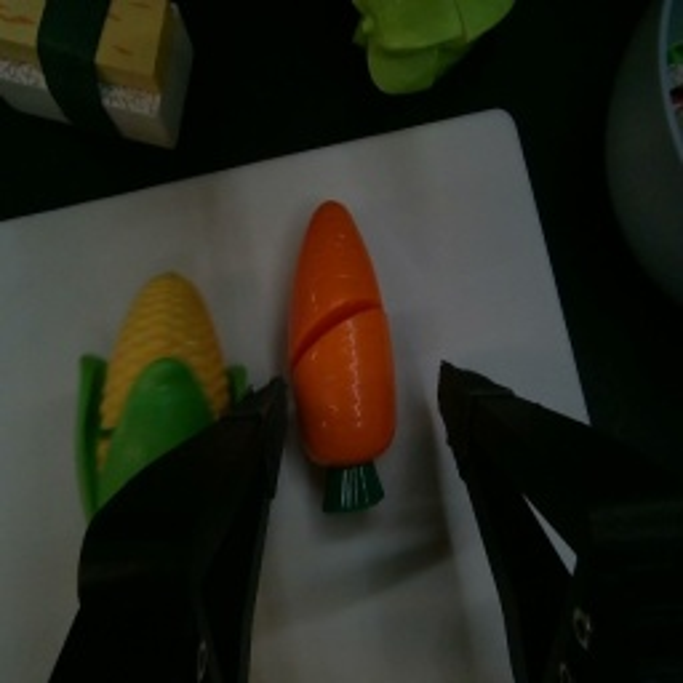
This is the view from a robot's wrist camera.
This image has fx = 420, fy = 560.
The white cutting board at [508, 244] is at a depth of 17 centimeters.
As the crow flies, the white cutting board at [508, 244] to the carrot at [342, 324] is 8 centimeters.
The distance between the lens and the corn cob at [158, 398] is 12 centimeters.
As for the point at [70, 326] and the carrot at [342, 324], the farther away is the point at [70, 326].
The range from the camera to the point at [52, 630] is 14 centimeters.
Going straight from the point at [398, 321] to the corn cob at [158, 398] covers 9 centimeters.
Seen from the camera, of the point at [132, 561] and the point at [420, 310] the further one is the point at [420, 310].
